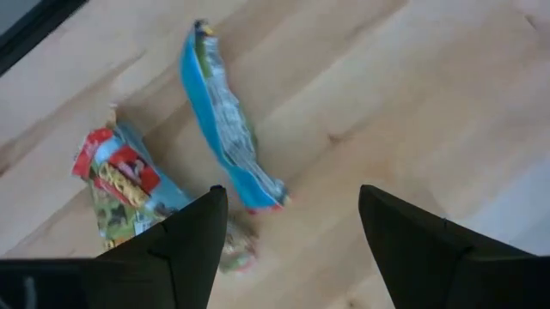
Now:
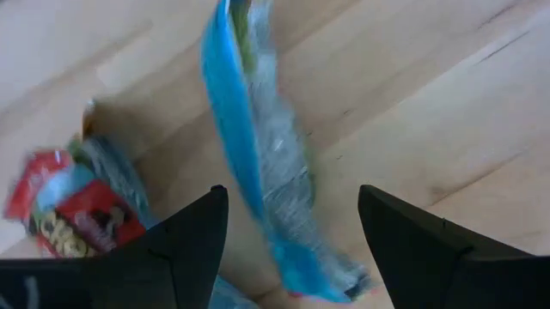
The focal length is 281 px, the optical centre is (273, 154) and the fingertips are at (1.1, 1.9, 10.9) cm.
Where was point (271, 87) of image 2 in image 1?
[221, 85]
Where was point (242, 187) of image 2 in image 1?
[210, 144]
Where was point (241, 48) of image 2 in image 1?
[200, 63]
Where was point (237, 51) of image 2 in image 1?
[199, 65]
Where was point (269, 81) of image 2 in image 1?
[220, 82]
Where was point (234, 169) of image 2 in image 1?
[205, 135]
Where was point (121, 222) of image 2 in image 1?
[142, 169]
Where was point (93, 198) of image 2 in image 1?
[126, 155]
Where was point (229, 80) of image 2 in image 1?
[197, 83]
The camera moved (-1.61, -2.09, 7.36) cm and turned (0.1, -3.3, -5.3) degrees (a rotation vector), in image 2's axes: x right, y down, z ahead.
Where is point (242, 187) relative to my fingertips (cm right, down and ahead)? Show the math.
In image 1: (210, 144)
Lens distortion: small
Without the rotation = (210, 144) rotated by (-0.1, 3.3, 5.3) degrees = (228, 140)
Parallax in y = 140 − 187 = -47 px
Pixels from centre = 140 − 154 = -14 px
Depth = (focal length × move down − pixels from centre × move ahead) ÷ parallax = (281 × (-2.09) − (-14) × 7.36) ÷ (-47) = (-587.29 − (-103.04)) ÷ (-47) = -484.25 ÷ (-47) = 10.3 cm
Right of the camera = (x − centre x) × depth ÷ focal length = (242 − 273) × 10.3 ÷ 281 = -1.1 cm
Down from the camera = (y − centre y) × depth ÷ focal length = (187 − 154) × 10.3 ÷ 281 = 1.2 cm
From the fingertips = (right, down, depth) − fingertips = (-1.1, 1.2, 10.3) − (1.1, 1.9, 10.9) = (-2.2, -0.7, -0.6) cm
Between the fingers? maybe
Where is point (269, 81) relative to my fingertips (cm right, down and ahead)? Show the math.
In image 1: (220, 82)
Lens distortion: small
Without the rotation = (220, 82) rotated by (-0.1, 3.3, 5.3) degrees = (243, 79)
Parallax in x = 243 − 269 = -26 px
Pixels from centre = 243 − 273 = -30 px
Depth = (focal length × move right − pixels from centre × move ahead) ÷ parallax = (281 × (-1.61) − (-30) × 7.36) ÷ (-26) = (-452.41 − (-220.8)) ÷ (-26) = -231.61 ÷ (-26) = 8.9 cm
Right of the camera = (x − centre x) × depth ÷ focal length = (269 − 273) × 8.9 ÷ 281 = -0.1 cm
Down from the camera = (y − centre y) × depth ÷ focal length = (81 − 154) × 8.9 ÷ 281 = -2.3 cm
From the fingertips = (right, down, depth) − fingertips = (-0.1, -2.3, 8.9) − (1.1, 1.9, 10.9) = (-1.2, -4.2, -2.0) cm
Between the fingers? no
